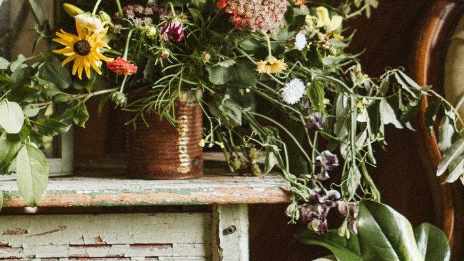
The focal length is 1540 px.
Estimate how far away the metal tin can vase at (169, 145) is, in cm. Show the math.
Edge pixels: (126, 140), (202, 140)
Real span ≈ 11.1 cm
Apparent span = 202 − 126 = 76 px
Depth = focal length × real span / apparent span = 1540 × 11.1 / 76 = 224.9 cm
